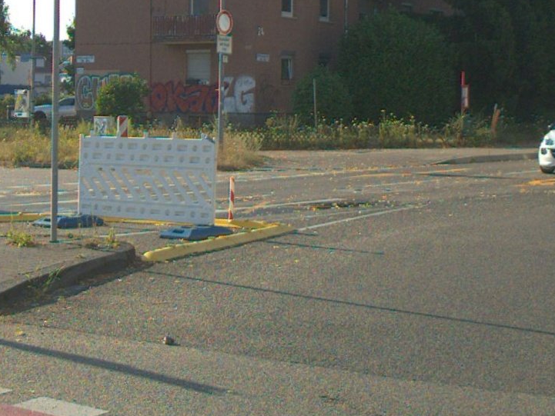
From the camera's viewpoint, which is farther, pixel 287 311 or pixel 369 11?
pixel 369 11

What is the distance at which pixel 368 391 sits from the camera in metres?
6.79

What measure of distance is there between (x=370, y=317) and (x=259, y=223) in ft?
21.2

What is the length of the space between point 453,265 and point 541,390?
203 inches

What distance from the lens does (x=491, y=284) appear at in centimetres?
1079

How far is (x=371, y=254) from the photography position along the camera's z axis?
1285 centimetres

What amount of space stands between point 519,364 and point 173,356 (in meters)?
2.04

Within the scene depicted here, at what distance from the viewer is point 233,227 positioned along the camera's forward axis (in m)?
15.3

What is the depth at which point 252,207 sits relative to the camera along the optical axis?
18.3 meters

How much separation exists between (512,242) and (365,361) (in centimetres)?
704

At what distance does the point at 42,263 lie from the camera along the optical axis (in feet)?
32.9

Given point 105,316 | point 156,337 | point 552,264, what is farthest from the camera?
point 552,264

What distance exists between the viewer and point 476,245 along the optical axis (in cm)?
1391

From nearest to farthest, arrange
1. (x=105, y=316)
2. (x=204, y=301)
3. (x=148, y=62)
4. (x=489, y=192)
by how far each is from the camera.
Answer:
(x=105, y=316), (x=204, y=301), (x=489, y=192), (x=148, y=62)

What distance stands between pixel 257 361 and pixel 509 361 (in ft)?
5.00

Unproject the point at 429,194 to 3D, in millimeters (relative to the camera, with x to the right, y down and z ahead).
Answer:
(2523, -219, 21208)

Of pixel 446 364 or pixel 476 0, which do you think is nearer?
pixel 446 364

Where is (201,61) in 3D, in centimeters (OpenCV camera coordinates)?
(-316, -582, 5173)

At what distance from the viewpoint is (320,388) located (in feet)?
22.3

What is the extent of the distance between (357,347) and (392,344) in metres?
0.33

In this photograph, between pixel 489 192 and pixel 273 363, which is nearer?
pixel 273 363

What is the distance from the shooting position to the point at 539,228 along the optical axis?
1590cm

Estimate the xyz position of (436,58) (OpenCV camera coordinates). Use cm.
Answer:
(654, -593, 5219)
